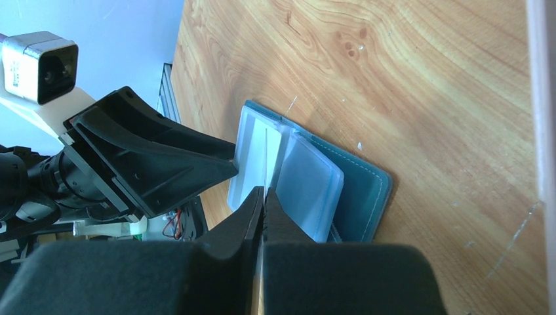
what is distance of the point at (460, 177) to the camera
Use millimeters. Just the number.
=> 105
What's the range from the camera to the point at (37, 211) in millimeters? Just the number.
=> 252
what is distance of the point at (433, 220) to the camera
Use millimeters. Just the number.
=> 114
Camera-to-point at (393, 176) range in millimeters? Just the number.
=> 130
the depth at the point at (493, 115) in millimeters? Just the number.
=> 97
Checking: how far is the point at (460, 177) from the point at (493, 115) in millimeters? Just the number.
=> 24
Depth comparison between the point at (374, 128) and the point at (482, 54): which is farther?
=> point at (374, 128)
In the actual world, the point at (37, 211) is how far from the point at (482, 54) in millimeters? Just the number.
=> 338
